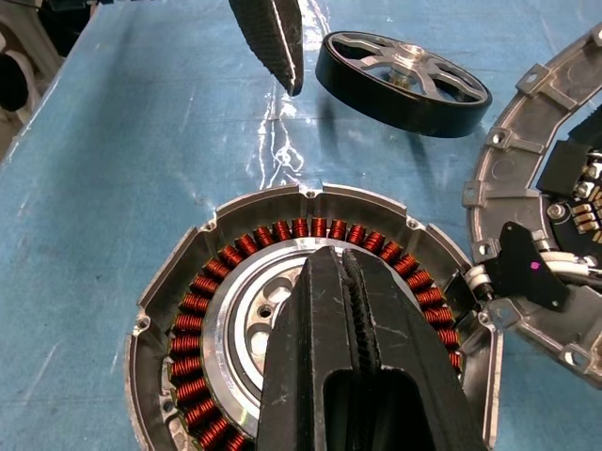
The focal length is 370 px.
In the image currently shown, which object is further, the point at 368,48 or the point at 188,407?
the point at 368,48

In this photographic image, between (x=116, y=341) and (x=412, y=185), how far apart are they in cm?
12.8

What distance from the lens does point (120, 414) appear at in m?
0.108

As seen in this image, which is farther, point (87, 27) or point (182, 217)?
point (87, 27)

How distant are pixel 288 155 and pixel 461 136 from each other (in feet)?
0.256

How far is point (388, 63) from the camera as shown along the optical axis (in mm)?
168

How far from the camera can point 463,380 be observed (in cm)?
9.4

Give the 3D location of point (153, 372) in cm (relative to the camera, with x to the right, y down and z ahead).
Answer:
(-3.8, 3.8, 9.9)

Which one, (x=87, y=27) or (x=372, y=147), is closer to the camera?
(x=372, y=147)

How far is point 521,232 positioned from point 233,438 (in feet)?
0.287

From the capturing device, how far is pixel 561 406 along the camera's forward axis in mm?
111

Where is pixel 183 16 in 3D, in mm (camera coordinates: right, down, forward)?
(-76, -143, 246)

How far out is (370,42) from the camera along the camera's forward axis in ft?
0.599

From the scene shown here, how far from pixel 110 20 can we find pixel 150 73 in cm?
7.9

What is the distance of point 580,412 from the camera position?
0.110m

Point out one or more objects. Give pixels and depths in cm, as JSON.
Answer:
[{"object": "motor housing", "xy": [219, 329], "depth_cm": 10.1}]

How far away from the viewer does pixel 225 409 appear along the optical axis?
0.297ft

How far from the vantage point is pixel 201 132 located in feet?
0.587
